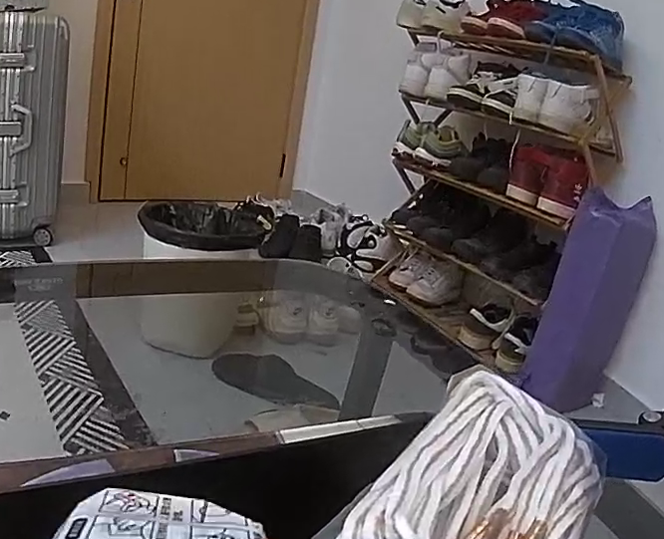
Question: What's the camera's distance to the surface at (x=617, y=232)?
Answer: 52.8 in

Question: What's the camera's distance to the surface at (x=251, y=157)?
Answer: 105.8 in

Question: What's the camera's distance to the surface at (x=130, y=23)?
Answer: 84.9 in

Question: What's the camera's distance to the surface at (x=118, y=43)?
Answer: 84.9 in

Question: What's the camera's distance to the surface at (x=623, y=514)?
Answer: 14.0 in

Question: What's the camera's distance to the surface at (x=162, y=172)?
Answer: 96.9 in

